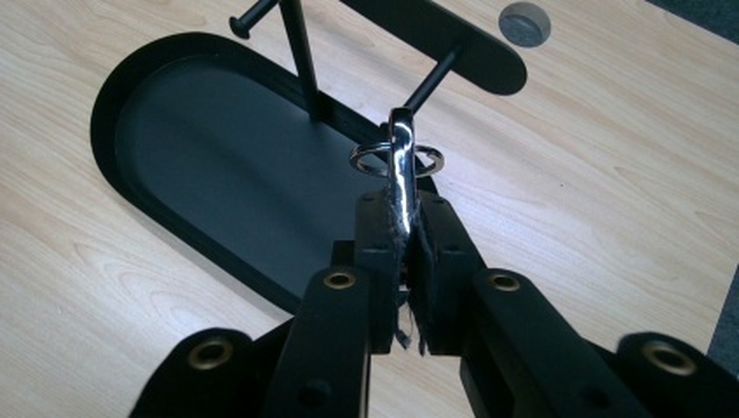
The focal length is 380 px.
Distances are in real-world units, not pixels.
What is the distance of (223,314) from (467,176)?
227 mm

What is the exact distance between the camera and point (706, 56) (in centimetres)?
35.2

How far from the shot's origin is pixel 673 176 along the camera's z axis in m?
0.326

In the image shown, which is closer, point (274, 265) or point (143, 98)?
point (274, 265)

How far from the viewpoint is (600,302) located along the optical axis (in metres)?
0.301

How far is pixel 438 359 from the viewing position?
289 millimetres

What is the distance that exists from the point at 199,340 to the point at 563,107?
36.1 centimetres

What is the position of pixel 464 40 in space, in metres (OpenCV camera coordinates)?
(0.032, -0.056, 0.126)

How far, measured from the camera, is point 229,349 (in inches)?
2.34

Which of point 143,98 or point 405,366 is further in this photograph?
point 143,98

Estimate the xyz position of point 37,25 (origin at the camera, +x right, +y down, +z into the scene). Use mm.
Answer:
(-303, -168, 345)

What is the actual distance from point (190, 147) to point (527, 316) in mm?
322

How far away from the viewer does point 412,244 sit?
88mm

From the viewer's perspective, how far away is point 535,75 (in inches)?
13.52

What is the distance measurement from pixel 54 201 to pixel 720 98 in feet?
1.927

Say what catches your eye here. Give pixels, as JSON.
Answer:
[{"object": "end peg", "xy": [431, 79]}, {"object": "ring", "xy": [400, 161]}]

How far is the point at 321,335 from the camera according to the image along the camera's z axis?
59 mm
